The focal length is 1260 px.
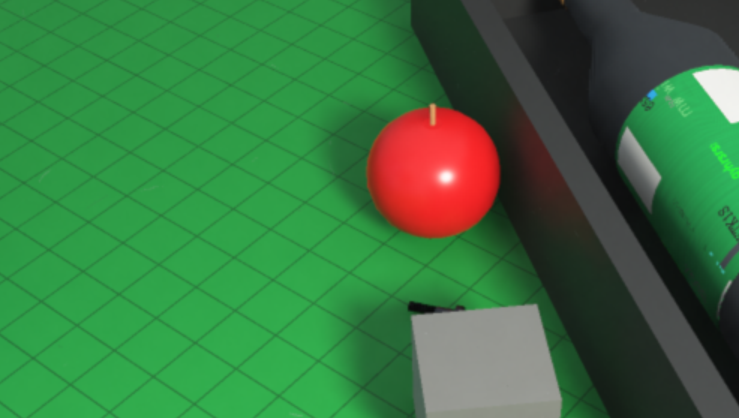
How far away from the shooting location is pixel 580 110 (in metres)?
0.677

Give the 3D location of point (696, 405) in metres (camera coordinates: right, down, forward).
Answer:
(0.111, 0.067, 0.427)

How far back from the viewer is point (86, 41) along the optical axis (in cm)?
75.5

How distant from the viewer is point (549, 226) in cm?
55.4

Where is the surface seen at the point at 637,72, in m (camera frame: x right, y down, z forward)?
(0.124, -0.063, 0.584)

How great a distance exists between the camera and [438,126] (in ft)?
1.900

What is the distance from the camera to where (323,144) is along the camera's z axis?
2.193 ft

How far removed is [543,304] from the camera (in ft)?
1.874

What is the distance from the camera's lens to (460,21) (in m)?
0.637

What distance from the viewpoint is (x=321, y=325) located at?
567 mm

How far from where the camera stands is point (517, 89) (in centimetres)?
57.1
